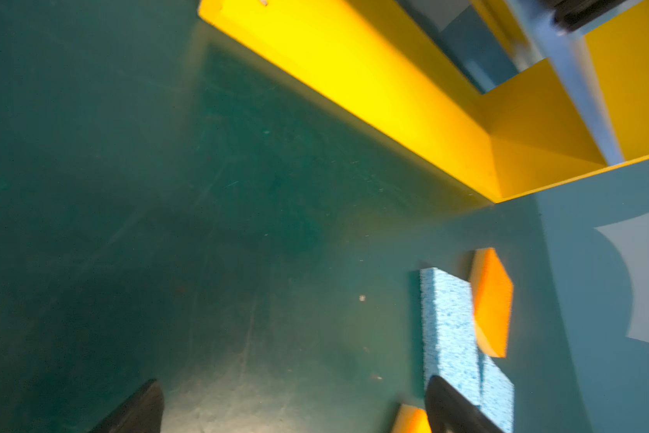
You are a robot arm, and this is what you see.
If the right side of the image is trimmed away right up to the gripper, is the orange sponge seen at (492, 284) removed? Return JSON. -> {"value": "yes"}
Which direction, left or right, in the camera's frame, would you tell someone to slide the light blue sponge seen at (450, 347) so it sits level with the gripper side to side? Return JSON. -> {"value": "left"}
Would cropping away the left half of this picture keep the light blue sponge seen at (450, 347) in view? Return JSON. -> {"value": "yes"}
